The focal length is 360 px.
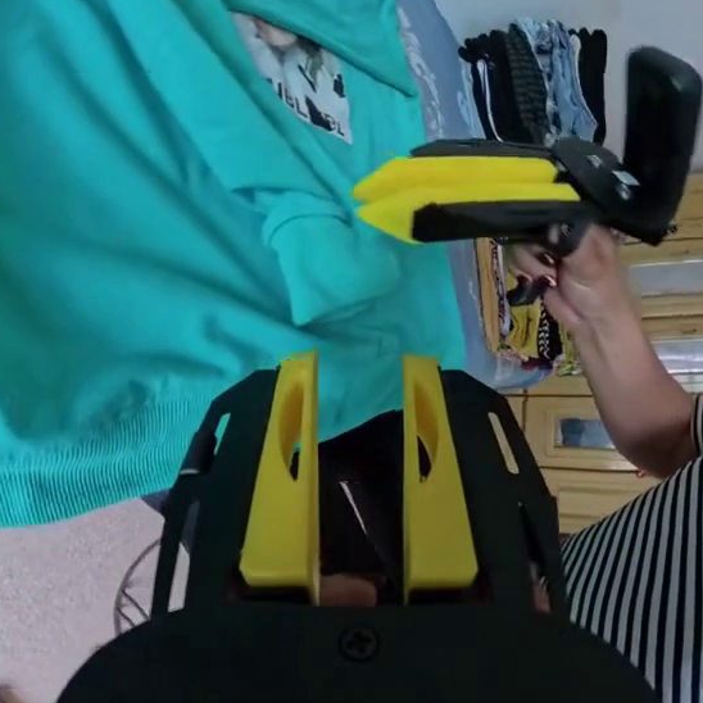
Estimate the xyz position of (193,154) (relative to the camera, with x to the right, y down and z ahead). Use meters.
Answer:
(-0.110, -0.137, 0.217)

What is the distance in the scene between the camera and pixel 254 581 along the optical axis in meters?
0.059

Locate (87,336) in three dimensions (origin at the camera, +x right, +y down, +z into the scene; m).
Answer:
(-0.140, -0.010, 0.162)

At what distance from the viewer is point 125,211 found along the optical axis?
179 millimetres

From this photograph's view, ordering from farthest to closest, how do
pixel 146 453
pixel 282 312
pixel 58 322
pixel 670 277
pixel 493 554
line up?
pixel 670 277 → pixel 282 312 → pixel 146 453 → pixel 58 322 → pixel 493 554

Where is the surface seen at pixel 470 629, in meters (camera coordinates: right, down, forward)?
(0.019, 0.044, 0.045)

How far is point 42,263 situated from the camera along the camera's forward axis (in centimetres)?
14.2

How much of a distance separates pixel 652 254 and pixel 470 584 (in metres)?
2.260

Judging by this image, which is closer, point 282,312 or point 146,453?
point 146,453

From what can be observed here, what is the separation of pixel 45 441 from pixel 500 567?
197 millimetres

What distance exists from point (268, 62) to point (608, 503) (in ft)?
7.656

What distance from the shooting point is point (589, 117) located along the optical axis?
27.11 inches

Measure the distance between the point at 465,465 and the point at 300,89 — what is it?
387 millimetres

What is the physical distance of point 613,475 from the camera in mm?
1630

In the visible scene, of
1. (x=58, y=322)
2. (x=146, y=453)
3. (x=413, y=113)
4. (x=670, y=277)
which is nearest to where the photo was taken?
(x=58, y=322)

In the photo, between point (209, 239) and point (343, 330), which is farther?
point (343, 330)

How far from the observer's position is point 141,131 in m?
0.181

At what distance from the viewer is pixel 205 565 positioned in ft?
0.198

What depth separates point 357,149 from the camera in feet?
1.296

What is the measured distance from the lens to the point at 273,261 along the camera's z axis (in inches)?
10.72

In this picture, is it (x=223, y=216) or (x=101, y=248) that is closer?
(x=101, y=248)

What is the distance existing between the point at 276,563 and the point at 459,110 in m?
1.048

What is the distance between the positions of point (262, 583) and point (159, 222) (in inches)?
8.27
